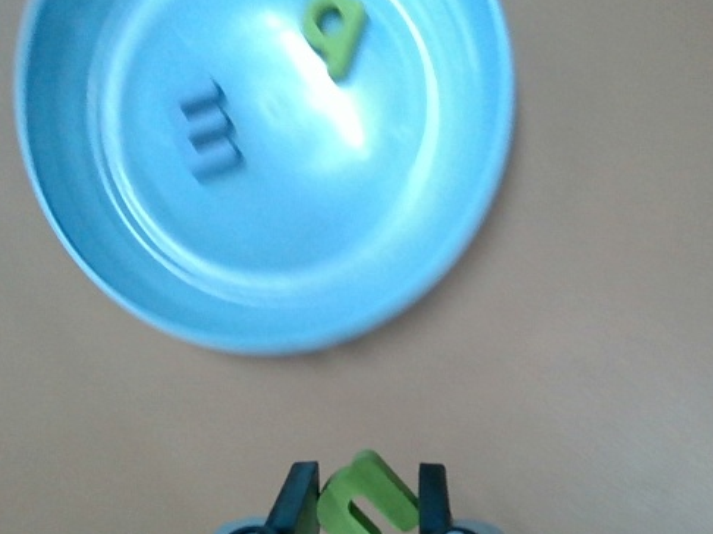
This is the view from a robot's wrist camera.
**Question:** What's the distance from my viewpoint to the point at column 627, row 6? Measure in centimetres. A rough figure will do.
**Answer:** Roughly 23 centimetres.

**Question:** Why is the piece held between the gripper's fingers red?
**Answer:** It isn't red; it's green.

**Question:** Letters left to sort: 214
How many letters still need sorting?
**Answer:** There are 214 letters left to sort.

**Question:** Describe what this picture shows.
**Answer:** A gripper holds a green letter-shaped piece near a blue dish with two more letter-shaped pieces in it, on a plain brownish surface.

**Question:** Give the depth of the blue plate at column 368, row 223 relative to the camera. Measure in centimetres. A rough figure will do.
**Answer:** Roughly 24 centimetres.

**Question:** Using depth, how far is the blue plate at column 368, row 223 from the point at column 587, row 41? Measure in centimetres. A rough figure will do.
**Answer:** Roughly 12 centimetres.

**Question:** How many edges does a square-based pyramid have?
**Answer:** Eight edges

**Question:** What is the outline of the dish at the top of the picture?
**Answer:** Round

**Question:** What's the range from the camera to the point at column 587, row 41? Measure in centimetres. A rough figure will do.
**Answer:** Roughly 23 centimetres.

